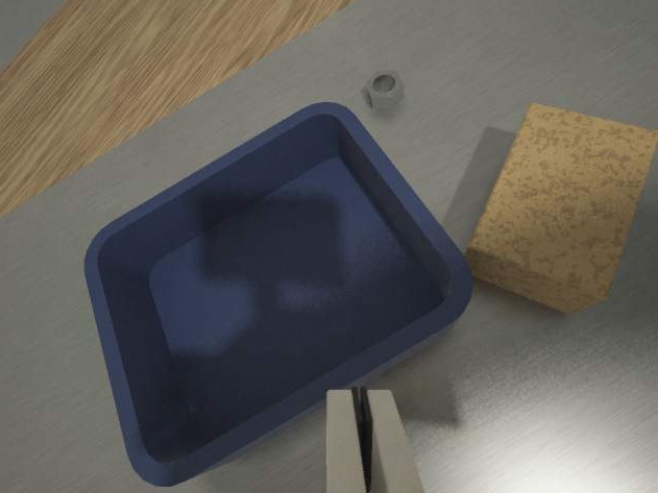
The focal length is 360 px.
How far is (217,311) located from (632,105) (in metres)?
0.231

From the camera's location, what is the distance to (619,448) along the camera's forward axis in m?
0.134

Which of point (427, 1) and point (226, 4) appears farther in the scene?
point (226, 4)

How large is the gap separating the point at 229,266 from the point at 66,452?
0.393ft

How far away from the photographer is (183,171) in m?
0.226

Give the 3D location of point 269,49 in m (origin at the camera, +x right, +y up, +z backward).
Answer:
(-0.041, 0.136, -0.250)

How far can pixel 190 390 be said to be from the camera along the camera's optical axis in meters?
0.173

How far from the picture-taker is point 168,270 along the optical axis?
199 mm

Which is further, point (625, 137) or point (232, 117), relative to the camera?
point (232, 117)

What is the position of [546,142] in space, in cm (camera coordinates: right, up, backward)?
(8.9, 4.2, -14.8)

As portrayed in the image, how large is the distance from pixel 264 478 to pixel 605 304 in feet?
0.532

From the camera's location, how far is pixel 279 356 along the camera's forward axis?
170 millimetres

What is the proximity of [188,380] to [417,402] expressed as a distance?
0.108m

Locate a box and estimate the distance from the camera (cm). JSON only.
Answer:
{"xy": [562, 207], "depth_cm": 13.7}

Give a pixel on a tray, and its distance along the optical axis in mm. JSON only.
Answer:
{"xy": [266, 291], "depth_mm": 183}

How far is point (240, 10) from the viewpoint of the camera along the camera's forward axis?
27.1 centimetres

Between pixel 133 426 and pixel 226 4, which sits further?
pixel 226 4

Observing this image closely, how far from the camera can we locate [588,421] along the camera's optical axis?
0.457 feet

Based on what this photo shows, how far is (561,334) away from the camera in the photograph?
0.497 feet
